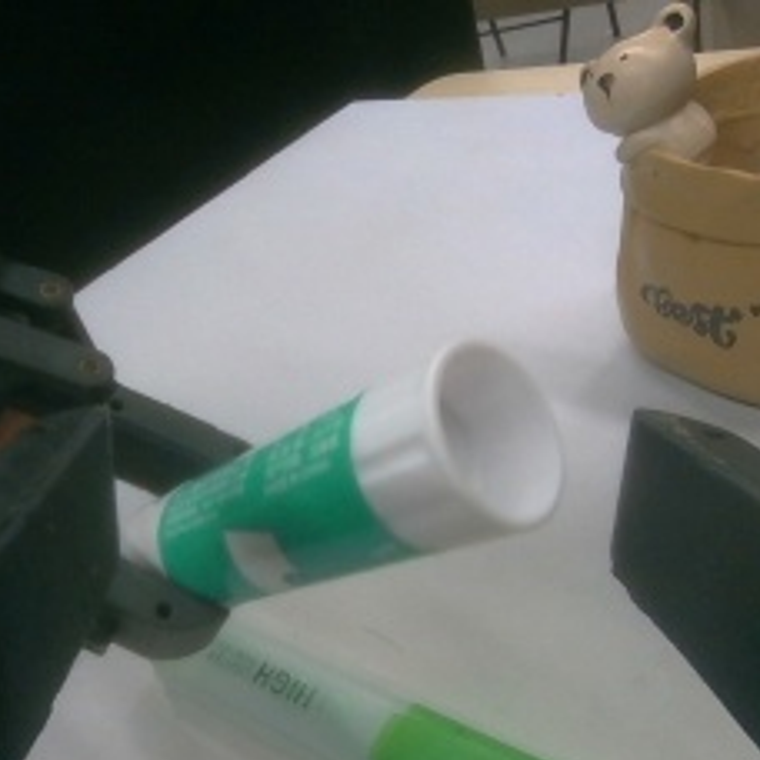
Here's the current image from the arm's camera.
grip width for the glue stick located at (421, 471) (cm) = 2.2
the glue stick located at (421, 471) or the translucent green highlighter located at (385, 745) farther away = translucent green highlighter
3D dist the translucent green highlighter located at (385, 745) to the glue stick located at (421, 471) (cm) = 10.3
